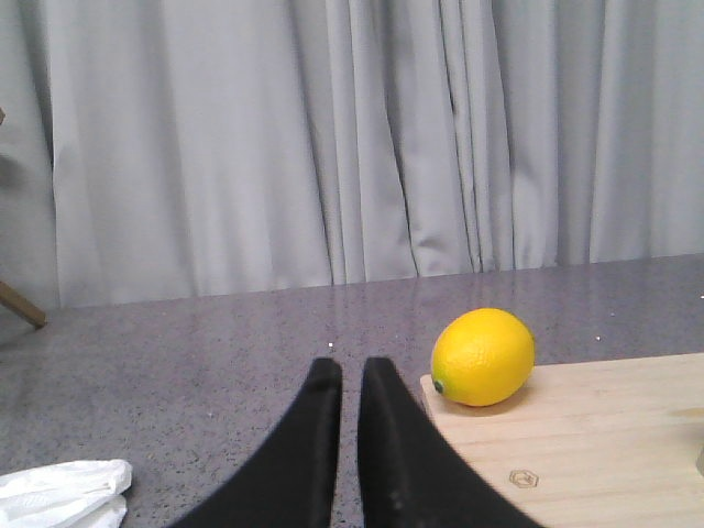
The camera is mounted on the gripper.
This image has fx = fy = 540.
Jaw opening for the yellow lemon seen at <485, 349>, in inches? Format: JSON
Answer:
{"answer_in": 2.9}
